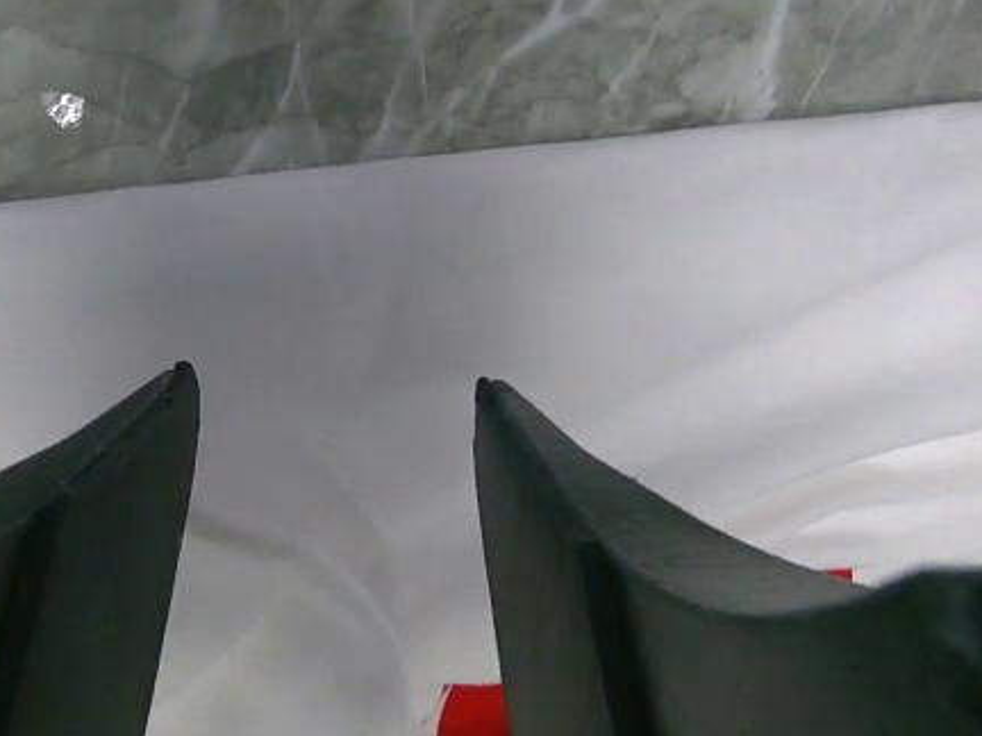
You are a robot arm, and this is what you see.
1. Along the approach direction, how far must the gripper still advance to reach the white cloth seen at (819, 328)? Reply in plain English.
The forward offset of the white cloth seen at (819, 328) from the gripper's fingertips along the approach axis is 2.1 in.
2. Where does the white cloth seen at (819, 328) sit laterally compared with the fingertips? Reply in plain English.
Relative to the jaws, the side-to-side position of the white cloth seen at (819, 328) is 4.6 in to the right.
